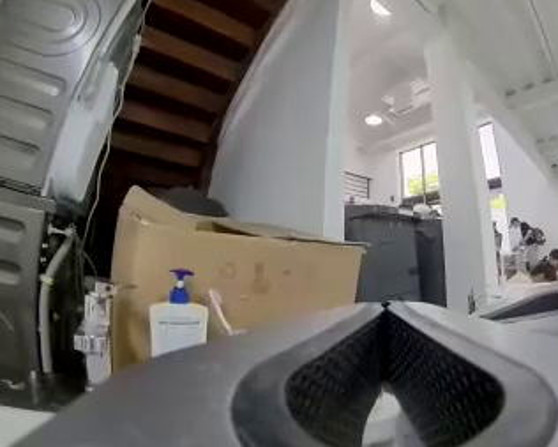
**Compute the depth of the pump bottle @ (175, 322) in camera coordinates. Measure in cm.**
45.2 centimeters

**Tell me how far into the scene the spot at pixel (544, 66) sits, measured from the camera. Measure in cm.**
148.8 centimeters

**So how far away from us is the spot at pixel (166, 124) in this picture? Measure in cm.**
225.6 centimeters

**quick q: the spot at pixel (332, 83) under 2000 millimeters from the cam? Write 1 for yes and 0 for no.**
1

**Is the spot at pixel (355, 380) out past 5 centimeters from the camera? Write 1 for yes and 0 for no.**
1

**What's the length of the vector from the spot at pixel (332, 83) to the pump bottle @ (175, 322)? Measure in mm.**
1052 millimeters

